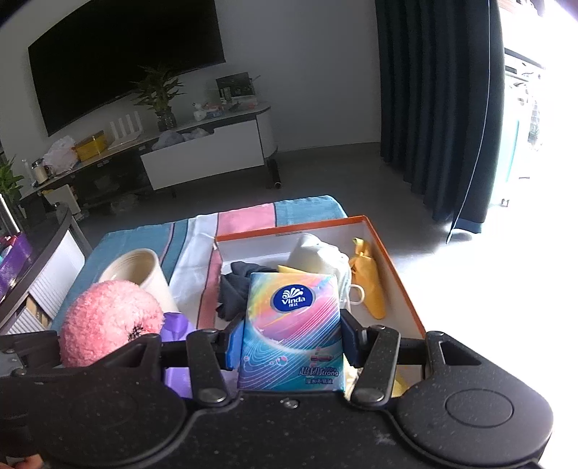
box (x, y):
(390, 290)
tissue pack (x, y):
(293, 328)
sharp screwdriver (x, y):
Can't see any sharp screwdriver.
